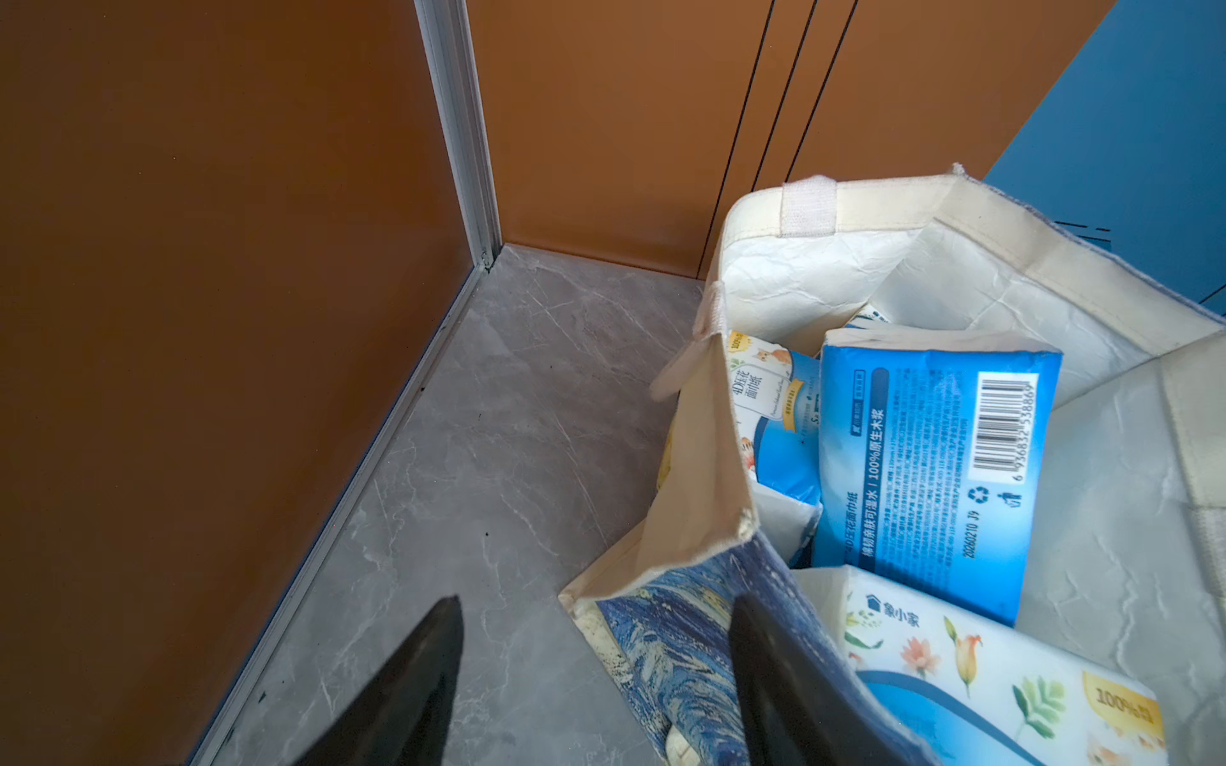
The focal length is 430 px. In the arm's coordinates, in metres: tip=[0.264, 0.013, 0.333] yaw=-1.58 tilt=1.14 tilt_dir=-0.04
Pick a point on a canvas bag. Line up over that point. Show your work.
Canvas bag: at (955, 259)
Spot straight below the gripper: (576, 707)
Error right in the picture ≈ 0.242 m
Error up in the picture ≈ 0.216 m
Picture right, in the arm's axes = (cos(yaw), sin(yaw)) = (cos(-1.58), sin(-1.58)) = (-0.009, -1.000)
Picture up, in the arm's axes = (-sin(yaw), cos(yaw)) = (1.000, -0.009)
Move = error right × picture right + error up × picture up = 0.242 × (-0.009, -1.000) + 0.216 × (1.000, -0.009) = (0.214, -0.244) m
New position = tip + move = (0.264, 0.013) + (0.214, -0.244) = (0.478, -0.231) m
Length of the move = √(0.214² + (-0.244)²) = 0.325 m
Lined up to begin with (within 0.02 m)? 0.325 ≥ 0.02, so no
